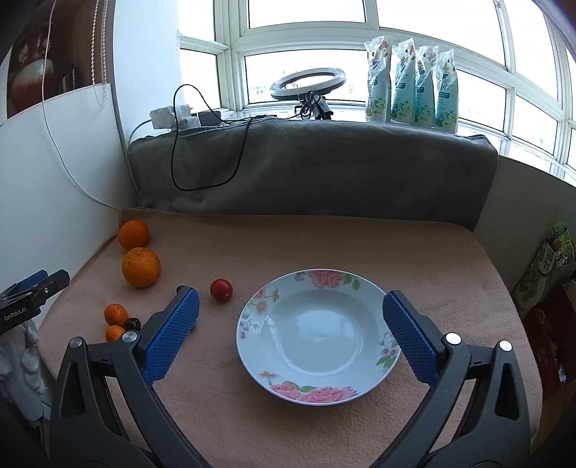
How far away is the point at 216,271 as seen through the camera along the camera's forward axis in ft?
1.121

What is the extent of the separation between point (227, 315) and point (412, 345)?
25.0 cm

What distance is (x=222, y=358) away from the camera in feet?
0.709

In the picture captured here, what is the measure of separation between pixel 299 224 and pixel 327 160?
13.3 cm

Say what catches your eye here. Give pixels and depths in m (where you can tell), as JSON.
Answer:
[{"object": "tomato", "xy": [220, 289], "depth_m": 0.285}, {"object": "flowered white bowl", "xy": [251, 324], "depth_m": 0.235}, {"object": "grey folded blanket", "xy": [324, 169], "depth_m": 0.368}, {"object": "ring light", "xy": [308, 83]}, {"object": "black cable", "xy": [172, 143]}]

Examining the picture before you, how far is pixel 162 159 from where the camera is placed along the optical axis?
425 millimetres

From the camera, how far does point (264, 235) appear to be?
411mm

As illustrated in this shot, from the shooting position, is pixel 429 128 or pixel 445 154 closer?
pixel 445 154

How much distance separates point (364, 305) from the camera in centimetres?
25.0

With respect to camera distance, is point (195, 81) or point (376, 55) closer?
point (376, 55)

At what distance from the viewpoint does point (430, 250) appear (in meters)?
0.335

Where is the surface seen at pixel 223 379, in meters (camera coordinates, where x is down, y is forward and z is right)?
(0.166, 0.193, -0.072)

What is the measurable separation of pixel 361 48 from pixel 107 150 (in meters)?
1.115

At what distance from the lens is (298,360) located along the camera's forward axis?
210 millimetres

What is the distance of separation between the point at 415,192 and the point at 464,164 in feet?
0.387

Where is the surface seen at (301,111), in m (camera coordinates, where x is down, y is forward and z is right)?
(-0.244, 0.422, 0.026)

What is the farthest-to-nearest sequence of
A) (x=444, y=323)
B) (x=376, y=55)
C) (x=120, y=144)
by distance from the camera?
(x=120, y=144) → (x=376, y=55) → (x=444, y=323)

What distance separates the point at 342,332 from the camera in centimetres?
23.6
